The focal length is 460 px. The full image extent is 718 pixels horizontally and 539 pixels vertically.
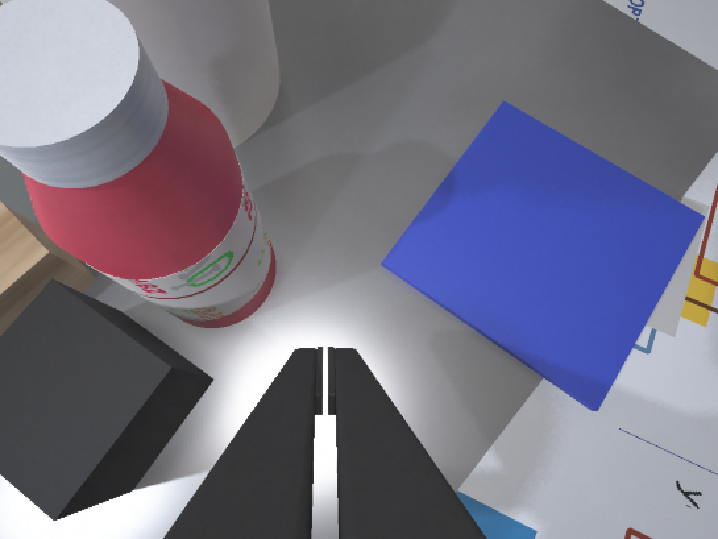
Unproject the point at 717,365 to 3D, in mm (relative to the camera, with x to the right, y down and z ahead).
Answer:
(126, 34, 169)

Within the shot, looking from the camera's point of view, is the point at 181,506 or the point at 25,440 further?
the point at 181,506

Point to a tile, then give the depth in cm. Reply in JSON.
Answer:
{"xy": [547, 252], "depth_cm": 17.5}

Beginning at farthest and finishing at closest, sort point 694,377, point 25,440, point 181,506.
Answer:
point 694,377 > point 181,506 > point 25,440

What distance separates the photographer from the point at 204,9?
12.8 cm

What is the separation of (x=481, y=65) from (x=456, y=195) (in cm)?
6.7

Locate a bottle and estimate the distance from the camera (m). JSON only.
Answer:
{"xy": [115, 154], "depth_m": 0.074}

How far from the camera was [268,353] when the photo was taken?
0.534ft

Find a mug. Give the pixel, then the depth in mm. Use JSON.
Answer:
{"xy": [170, 13], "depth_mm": 122}

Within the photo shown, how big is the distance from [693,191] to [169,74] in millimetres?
200

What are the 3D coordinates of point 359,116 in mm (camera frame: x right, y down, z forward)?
(0, -65, 194)

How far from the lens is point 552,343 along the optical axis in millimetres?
165

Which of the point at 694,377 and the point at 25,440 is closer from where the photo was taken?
the point at 25,440

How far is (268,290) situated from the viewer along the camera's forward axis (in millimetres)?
166

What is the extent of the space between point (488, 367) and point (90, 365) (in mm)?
126

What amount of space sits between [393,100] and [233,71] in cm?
7.2

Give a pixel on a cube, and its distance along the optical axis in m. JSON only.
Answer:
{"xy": [73, 402], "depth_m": 0.114}

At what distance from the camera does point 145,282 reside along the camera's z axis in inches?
4.17

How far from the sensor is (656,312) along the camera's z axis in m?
0.17

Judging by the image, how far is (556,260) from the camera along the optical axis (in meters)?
0.17

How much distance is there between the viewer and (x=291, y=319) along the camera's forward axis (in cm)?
16.7
